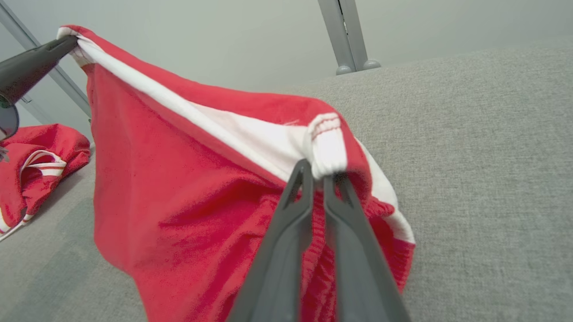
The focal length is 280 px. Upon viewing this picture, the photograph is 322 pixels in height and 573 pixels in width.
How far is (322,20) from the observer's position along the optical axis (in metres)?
0.588

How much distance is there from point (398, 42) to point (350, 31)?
0.337 feet

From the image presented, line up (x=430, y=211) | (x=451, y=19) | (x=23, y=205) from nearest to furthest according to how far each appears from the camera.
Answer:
(x=430, y=211) < (x=23, y=205) < (x=451, y=19)

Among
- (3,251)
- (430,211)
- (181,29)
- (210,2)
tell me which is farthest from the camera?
(181,29)

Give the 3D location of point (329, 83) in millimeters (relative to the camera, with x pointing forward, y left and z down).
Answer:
(343, -53, -96)

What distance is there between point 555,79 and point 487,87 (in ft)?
0.153

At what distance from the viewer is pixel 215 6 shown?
0.653 metres

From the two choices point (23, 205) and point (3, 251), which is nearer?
point (3, 251)

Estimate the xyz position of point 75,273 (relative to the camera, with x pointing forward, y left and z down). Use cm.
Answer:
(25.4, 17.8, 9.5)

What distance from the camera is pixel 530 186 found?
0.145 m

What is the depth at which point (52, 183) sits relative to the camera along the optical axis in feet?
1.228

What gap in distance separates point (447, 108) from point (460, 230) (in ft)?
0.368

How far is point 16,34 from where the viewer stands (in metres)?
0.904

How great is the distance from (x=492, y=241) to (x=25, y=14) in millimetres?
1289

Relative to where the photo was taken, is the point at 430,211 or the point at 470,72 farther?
the point at 470,72

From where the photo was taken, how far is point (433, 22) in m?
0.510

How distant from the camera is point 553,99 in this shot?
0.593 ft

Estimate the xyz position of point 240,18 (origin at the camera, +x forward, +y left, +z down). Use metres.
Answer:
(0.651, 0.107, -0.334)

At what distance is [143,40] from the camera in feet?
2.633

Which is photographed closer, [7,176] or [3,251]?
[3,251]

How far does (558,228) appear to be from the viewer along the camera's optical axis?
0.125m

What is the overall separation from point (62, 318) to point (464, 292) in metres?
0.272

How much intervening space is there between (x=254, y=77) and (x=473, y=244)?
0.700 m
